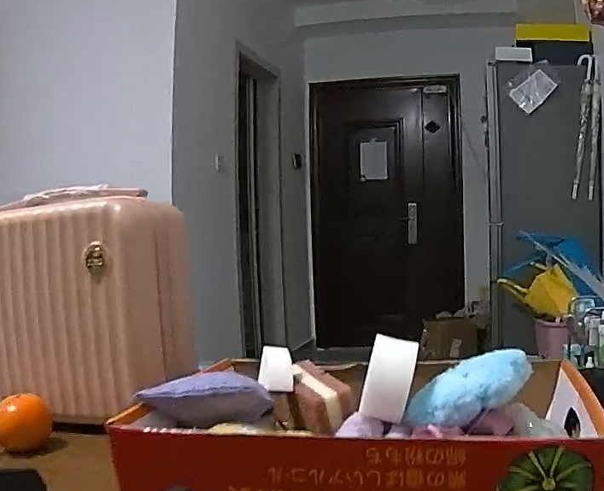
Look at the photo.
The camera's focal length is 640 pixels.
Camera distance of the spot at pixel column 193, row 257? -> Its depth is about 3199 mm.
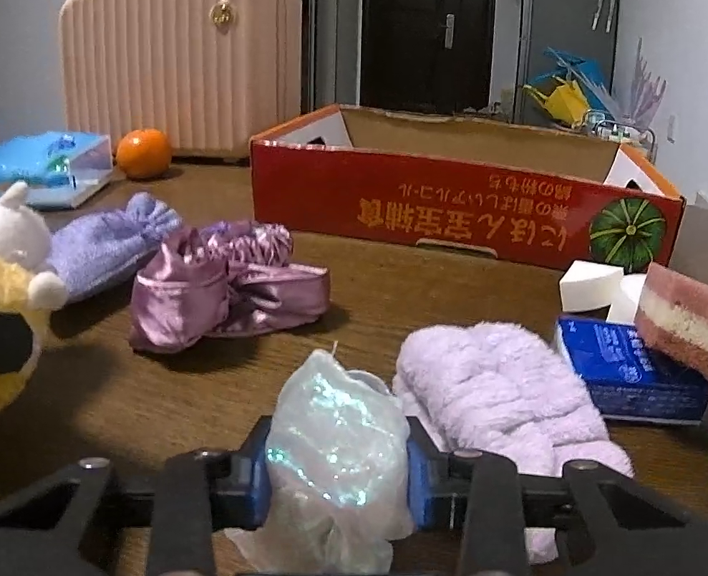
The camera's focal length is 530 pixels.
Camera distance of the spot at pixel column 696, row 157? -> Its depth is about 1390 mm.
